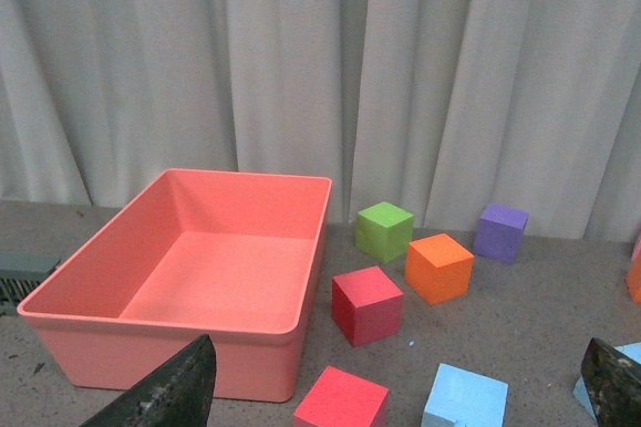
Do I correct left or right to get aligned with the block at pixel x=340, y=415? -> Left
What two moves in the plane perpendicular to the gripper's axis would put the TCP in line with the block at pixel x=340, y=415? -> 0.020 meters to the left; 0.205 meters down
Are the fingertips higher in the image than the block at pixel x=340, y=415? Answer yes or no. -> Yes
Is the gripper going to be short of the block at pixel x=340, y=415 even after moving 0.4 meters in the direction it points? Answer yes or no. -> No
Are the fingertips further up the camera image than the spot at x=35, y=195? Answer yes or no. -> No
